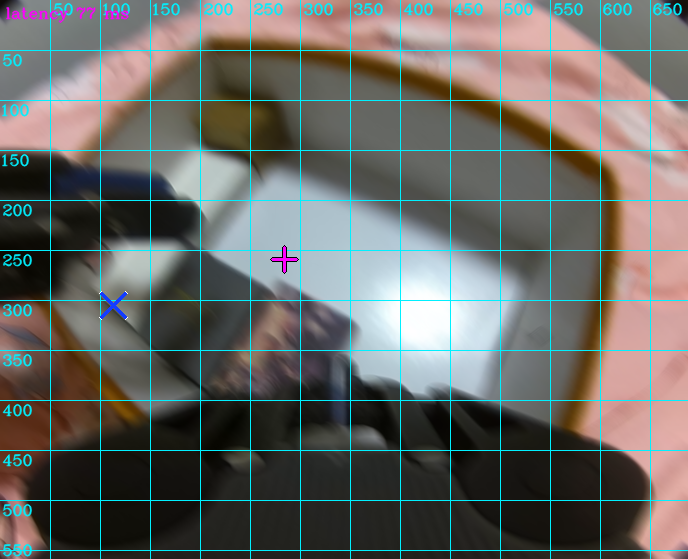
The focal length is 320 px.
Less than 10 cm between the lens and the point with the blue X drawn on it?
No.
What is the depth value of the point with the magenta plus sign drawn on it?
22.5 cm.
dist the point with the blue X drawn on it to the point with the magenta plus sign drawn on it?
13.6 cm.
